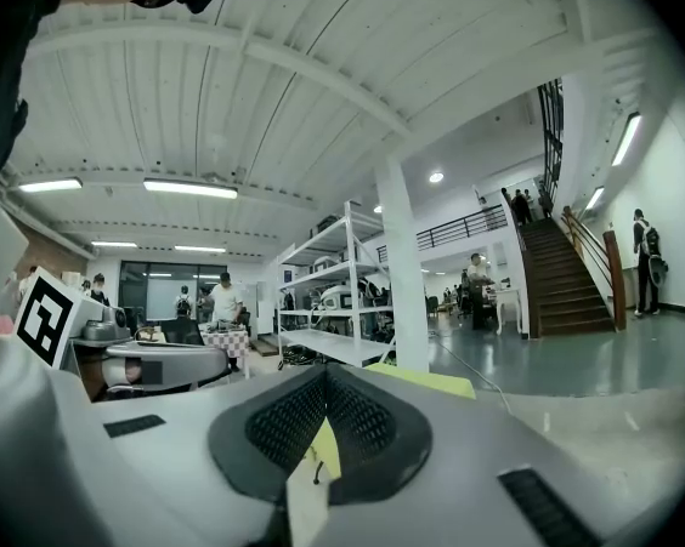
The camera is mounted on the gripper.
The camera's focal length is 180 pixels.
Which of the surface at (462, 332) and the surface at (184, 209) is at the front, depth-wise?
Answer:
The surface at (184, 209)
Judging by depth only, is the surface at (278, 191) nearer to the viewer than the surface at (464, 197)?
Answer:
Yes
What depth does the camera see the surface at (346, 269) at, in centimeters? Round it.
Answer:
191 centimeters
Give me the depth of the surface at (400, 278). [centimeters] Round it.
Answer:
167 centimeters
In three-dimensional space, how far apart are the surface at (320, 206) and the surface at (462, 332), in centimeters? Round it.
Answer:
368 centimeters
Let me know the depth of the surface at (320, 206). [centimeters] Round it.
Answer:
303 centimeters
